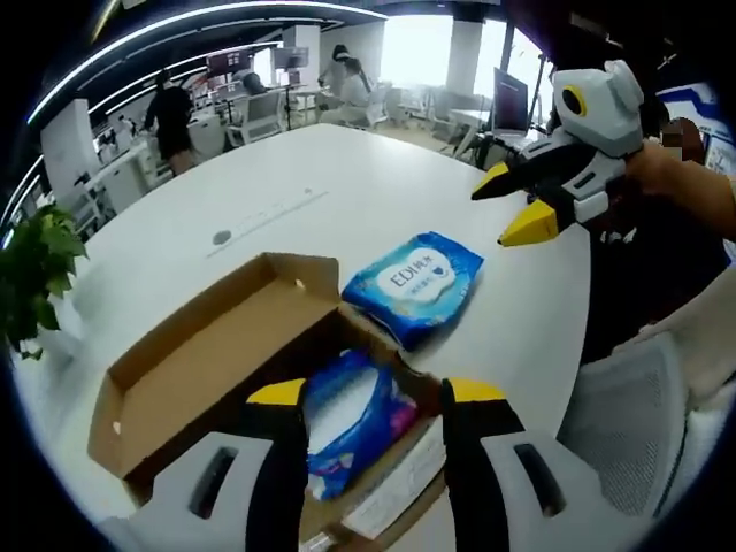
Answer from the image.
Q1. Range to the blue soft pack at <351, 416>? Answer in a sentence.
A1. The distance from the camera to the blue soft pack at <351, 416> is 0.167 meters.

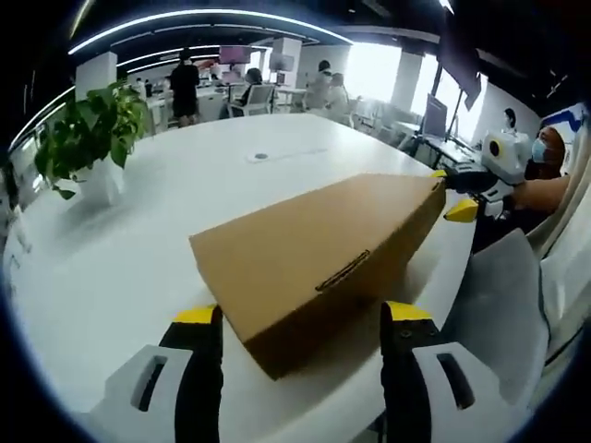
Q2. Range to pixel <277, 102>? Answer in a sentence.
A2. The distance from the camera to pixel <277, 102> is 4.167 meters.

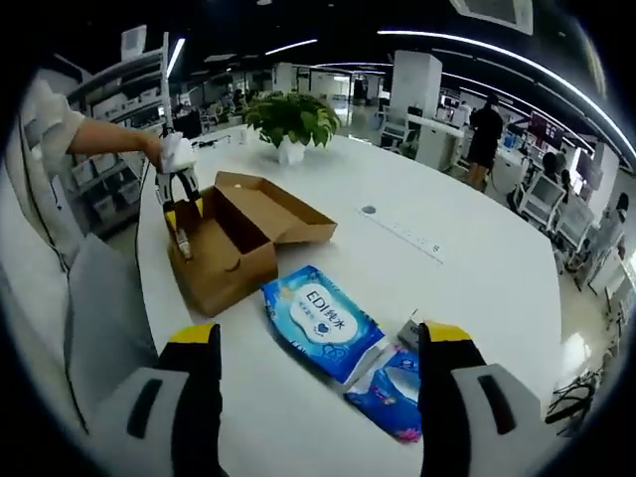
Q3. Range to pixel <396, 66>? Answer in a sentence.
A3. The distance from the camera to pixel <396, 66> is 3.852 meters.

